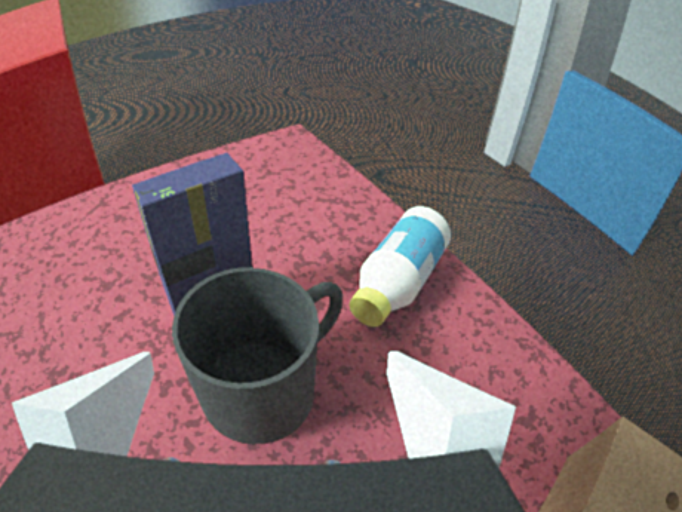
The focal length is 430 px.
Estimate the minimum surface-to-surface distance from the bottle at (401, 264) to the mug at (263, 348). roughly 1.8 centimeters
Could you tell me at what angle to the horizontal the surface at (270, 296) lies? roughly 90°
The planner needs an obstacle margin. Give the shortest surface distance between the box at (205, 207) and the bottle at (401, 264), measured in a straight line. roughly 7.6 centimeters
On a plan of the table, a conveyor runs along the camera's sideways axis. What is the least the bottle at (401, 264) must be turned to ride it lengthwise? roughly 58°
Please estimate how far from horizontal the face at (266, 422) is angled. roughly 90°
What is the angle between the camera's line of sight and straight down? roughly 45°
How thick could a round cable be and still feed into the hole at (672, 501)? roughly 1.3 centimeters
